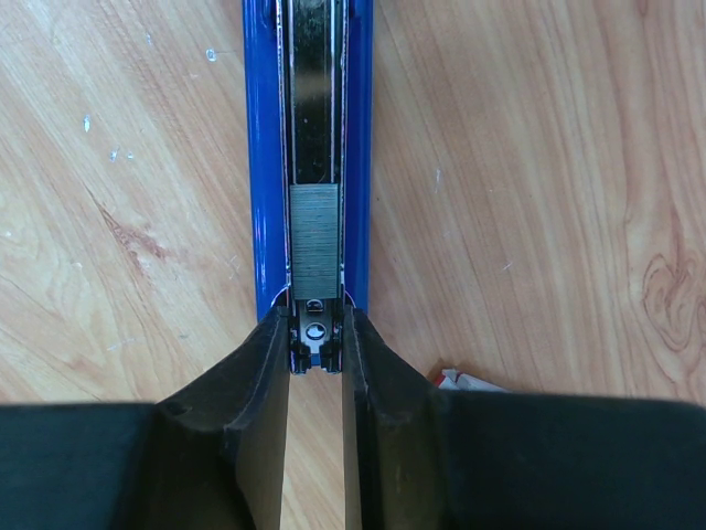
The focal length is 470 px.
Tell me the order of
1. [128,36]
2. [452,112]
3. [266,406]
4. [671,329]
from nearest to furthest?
[266,406] → [128,36] → [452,112] → [671,329]

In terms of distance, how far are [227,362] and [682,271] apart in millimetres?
165

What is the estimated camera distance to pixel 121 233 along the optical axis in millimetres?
140

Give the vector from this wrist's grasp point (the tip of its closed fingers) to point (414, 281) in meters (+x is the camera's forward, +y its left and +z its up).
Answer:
(0.015, -0.039, 0.012)

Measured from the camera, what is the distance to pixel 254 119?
0.122m

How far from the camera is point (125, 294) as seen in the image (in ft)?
0.488

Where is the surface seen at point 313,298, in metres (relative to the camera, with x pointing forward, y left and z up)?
(0.130, 0.011, -0.009)

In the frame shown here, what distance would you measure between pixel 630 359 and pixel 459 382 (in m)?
0.070

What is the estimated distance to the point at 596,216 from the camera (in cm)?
16.3

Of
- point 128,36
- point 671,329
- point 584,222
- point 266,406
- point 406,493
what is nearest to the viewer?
point 406,493

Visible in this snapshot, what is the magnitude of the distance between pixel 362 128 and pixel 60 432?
0.111 meters

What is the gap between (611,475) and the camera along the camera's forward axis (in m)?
0.032

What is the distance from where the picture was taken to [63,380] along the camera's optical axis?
0.159 meters

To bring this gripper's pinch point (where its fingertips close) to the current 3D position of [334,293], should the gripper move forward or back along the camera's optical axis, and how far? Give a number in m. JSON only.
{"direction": "back", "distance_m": 0.018}

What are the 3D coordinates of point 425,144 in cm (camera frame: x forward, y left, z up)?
(14.4, -2.1, 3.6)

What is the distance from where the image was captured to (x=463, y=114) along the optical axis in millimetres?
142

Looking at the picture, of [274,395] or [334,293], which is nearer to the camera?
[274,395]

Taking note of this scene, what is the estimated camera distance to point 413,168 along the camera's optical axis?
0.146 m

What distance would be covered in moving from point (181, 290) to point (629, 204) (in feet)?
0.493

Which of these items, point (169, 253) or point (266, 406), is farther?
point (169, 253)

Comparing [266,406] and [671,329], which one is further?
[671,329]

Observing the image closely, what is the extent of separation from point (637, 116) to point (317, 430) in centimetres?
15.3

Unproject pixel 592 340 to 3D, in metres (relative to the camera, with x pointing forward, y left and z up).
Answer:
(0.185, -0.090, -0.028)

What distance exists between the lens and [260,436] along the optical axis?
0.212ft

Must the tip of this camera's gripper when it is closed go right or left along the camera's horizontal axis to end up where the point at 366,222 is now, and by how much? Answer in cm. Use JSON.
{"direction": "right", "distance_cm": 2.2}

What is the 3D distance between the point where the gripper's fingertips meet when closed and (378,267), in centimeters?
3.3

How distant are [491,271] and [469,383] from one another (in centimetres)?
4.2
